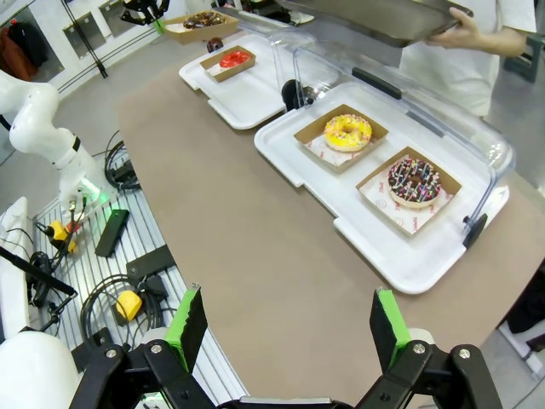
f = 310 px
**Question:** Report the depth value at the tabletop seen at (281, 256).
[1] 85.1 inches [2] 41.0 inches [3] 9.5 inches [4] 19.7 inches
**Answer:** 4

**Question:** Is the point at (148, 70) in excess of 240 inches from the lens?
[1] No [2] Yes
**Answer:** 1

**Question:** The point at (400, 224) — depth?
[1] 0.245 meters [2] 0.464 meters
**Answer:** 2

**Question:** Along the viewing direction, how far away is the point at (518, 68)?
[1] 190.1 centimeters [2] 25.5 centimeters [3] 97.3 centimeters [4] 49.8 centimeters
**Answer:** 1

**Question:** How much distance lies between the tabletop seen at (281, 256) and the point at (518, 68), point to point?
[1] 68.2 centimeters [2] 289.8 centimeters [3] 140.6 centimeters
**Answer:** 2

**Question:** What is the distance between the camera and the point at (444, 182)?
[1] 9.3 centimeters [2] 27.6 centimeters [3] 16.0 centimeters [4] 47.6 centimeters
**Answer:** 4

